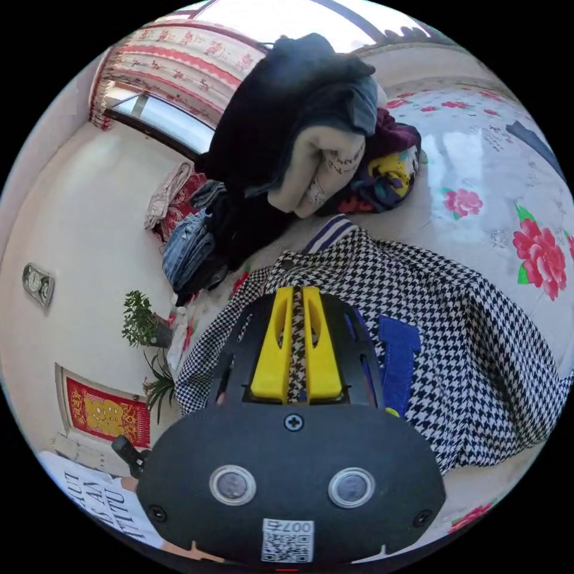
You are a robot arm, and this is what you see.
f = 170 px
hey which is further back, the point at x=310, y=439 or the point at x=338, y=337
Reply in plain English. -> The point at x=338, y=337 is deeper.
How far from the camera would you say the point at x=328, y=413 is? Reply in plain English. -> 1.8 inches or so.
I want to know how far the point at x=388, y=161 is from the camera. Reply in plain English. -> Approximately 7.1 inches.
